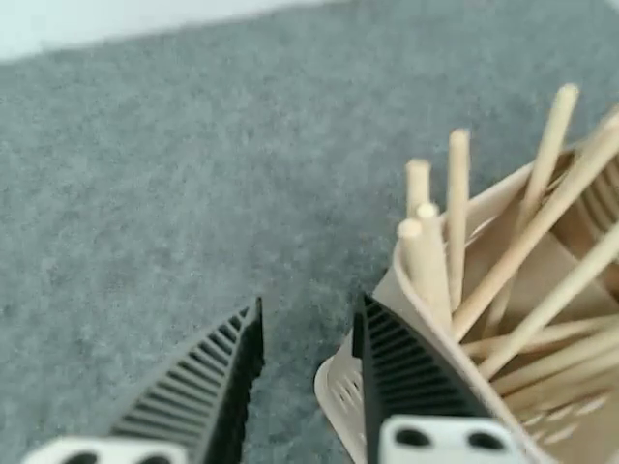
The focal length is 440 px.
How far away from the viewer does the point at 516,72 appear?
0.34m

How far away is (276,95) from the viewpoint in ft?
0.95

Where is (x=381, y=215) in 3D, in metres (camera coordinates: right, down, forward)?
(0.052, -0.008, 0.280)

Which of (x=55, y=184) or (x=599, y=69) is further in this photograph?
(x=599, y=69)

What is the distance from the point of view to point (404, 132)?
30.3 centimetres

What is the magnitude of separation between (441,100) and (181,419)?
0.30 metres

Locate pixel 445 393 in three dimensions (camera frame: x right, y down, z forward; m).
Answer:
(0.029, 0.033, 0.087)

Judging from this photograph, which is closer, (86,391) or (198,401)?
(198,401)

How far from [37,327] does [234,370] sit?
6.71 inches

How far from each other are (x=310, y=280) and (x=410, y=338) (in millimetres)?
151

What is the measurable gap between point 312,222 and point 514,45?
235mm

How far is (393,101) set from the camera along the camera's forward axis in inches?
12.16

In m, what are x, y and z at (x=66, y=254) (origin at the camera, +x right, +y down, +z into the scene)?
(-0.123, 0.014, 0.233)

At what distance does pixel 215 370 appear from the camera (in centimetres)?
9.5

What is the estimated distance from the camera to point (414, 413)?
0.270 ft

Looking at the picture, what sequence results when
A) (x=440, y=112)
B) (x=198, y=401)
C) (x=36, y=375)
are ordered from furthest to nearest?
(x=440, y=112), (x=36, y=375), (x=198, y=401)

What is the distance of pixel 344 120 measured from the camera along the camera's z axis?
296 millimetres

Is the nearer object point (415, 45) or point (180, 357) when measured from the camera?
point (180, 357)

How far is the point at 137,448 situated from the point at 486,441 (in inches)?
2.28

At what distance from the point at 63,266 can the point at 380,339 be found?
0.19 metres

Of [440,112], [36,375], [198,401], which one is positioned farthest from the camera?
[440,112]

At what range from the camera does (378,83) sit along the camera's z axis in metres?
0.31

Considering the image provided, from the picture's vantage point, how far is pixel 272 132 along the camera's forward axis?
28.2 cm
